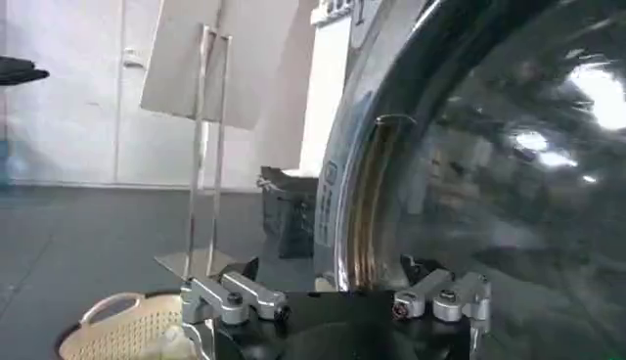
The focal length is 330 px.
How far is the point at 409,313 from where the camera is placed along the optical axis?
0.13 m

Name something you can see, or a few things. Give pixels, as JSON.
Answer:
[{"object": "glass", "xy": [510, 147]}]
